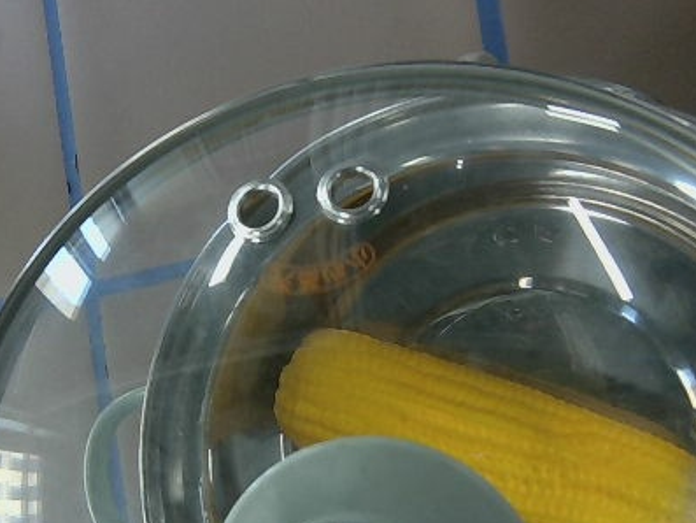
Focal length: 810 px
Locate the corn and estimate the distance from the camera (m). (x=533, y=444), 0.233 m
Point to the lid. (x=74, y=430)
